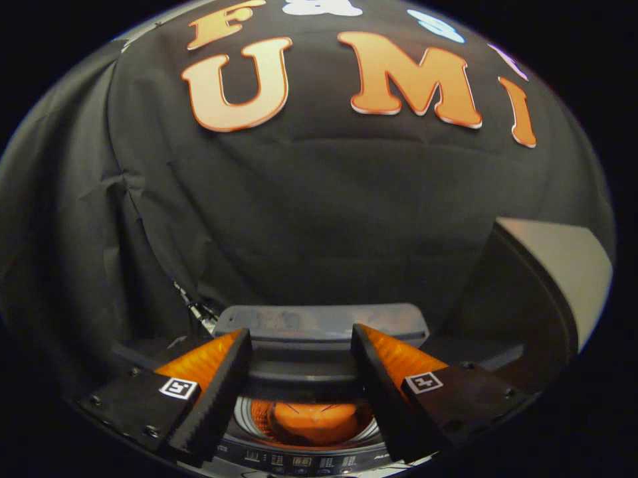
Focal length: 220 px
The camera depth at the point at (325, 129) is 46.4 cm.
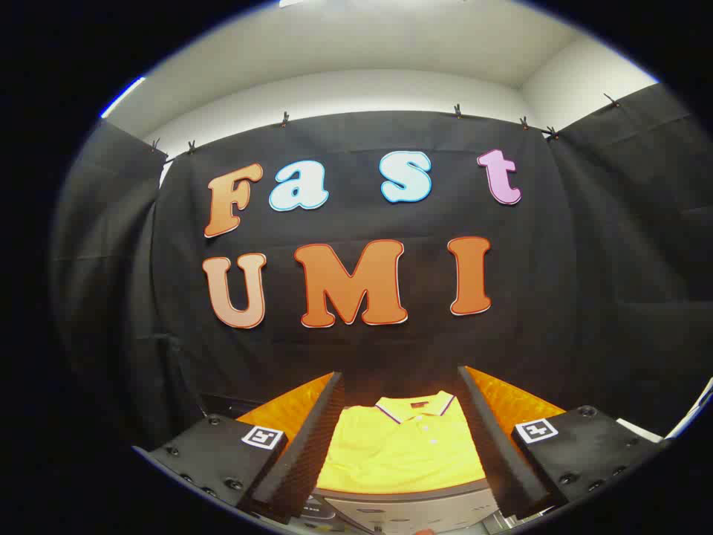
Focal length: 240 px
The camera depth at the point at (242, 132) is 108.2 cm.
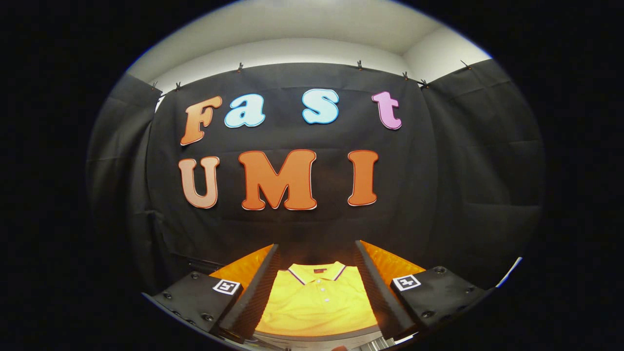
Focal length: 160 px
The camera depth at the point at (193, 196) is 77.9 cm.
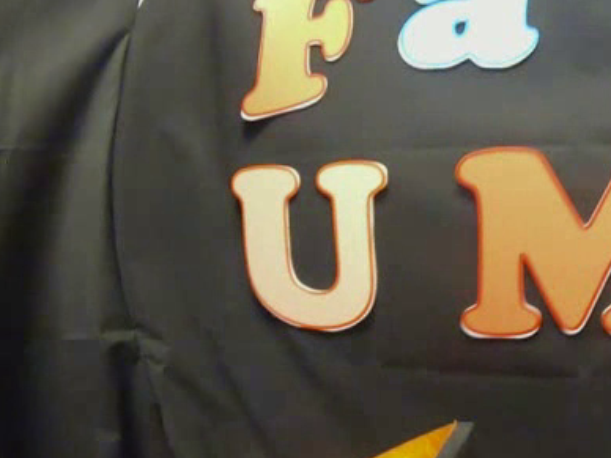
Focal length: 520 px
The camera depth at the point at (400, 192) is 83.0 cm.
